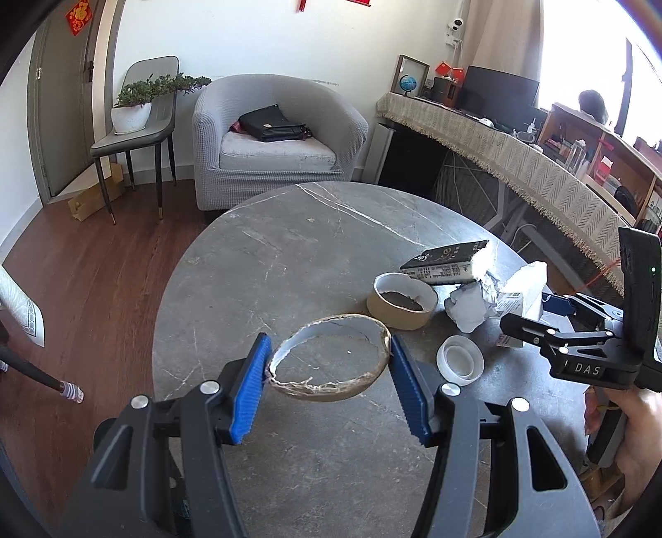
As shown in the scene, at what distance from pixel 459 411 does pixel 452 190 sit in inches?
68.81

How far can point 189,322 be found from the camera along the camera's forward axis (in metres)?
0.15

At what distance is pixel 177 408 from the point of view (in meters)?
0.07

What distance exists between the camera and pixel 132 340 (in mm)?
596

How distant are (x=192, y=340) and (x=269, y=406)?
0.07 metres

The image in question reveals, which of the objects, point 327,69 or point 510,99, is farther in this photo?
point 327,69

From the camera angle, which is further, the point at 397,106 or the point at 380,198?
the point at 397,106

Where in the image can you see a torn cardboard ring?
[331, 364]

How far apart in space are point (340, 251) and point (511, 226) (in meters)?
1.16

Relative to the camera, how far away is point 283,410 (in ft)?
0.42

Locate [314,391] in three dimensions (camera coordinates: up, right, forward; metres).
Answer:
(-0.049, -0.006, 0.099)

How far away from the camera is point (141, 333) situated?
62.3cm

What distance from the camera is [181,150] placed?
3.979 feet

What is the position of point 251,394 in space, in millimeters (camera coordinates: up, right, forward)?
(-44, -28, 83)

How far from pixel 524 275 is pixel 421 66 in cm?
177.8

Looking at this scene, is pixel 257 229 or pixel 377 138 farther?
pixel 377 138

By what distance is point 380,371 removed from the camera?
0.342 feet

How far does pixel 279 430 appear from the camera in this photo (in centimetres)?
11.8
